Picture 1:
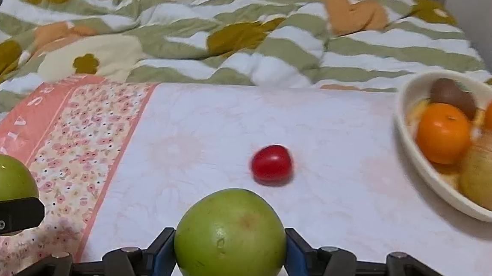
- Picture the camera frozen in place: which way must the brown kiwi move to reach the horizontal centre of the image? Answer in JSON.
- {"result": "left"}
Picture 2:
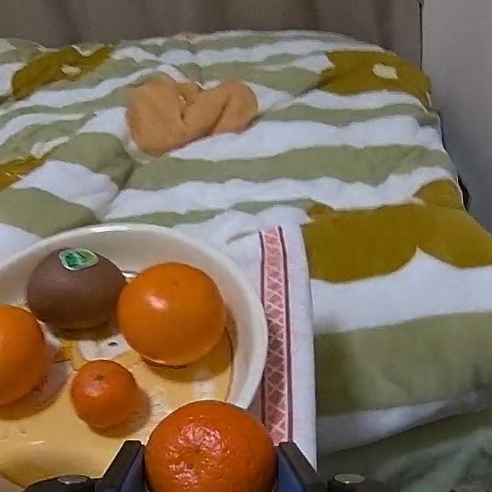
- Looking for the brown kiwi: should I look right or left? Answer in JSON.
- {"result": "left"}
